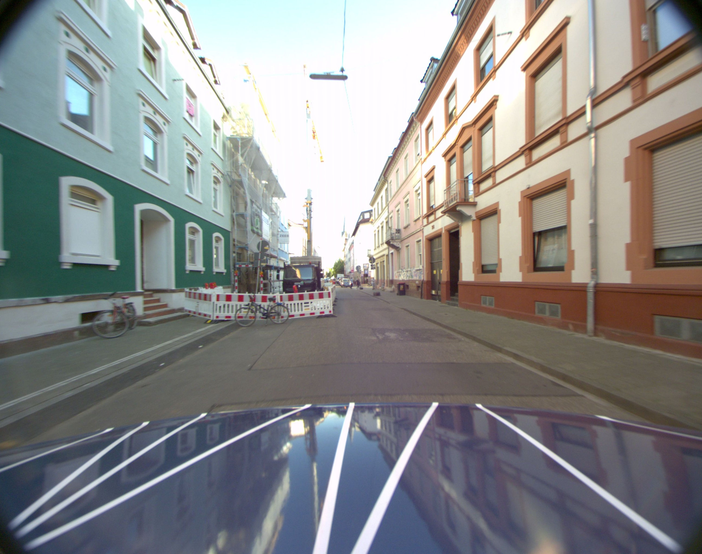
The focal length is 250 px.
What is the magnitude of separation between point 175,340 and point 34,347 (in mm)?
2371

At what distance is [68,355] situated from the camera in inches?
207

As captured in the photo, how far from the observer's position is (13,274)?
15.5 feet

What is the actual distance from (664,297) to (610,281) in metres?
0.94

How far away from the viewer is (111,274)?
679cm

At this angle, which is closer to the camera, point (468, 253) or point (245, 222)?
point (468, 253)

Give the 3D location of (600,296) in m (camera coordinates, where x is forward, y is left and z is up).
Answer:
(5.28, -5.32, -0.36)

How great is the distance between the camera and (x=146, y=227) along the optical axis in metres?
9.16

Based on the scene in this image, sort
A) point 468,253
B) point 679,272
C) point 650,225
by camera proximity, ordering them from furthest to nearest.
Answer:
point 468,253
point 650,225
point 679,272

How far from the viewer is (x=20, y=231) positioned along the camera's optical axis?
15.8ft

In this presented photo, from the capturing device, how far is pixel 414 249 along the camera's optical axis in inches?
695

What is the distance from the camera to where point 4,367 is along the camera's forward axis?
446 cm

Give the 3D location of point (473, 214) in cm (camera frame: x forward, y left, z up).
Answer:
(994, -489, 265)

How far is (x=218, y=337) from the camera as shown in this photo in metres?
7.32

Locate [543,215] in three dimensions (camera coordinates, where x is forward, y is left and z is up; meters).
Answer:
(7.03, -5.46, 1.84)

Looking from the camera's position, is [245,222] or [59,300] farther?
[245,222]

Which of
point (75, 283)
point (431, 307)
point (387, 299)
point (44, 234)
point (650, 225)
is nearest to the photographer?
point (650, 225)

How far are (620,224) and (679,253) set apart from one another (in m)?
1.00

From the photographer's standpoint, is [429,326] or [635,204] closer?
[635,204]

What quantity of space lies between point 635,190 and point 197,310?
1412cm

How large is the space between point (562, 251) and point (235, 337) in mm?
9778

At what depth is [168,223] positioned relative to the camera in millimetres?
9189

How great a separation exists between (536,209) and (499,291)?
9.27 feet
